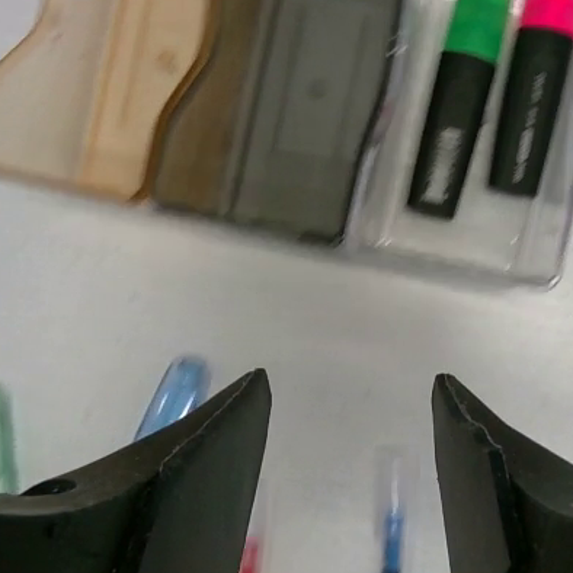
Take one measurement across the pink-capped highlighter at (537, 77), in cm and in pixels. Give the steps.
Actual size ≈ 2.5 cm
Endpoints: (509, 71), (564, 84)
Apparent size = √((564 - 509)² + (84 - 71)²) = 57 px
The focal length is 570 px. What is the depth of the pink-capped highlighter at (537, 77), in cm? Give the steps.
Distance from the camera = focal length · actual size / apparent size = 570 · 2.5 / 57 = 25.0 cm
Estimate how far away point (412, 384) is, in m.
0.27
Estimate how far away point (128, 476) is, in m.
0.08
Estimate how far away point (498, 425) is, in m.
0.10
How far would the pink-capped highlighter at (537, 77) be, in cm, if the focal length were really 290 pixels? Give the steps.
Distance from the camera = focal length · actual size / apparent size = 290 · 2.5 / 57 = 12.7 cm
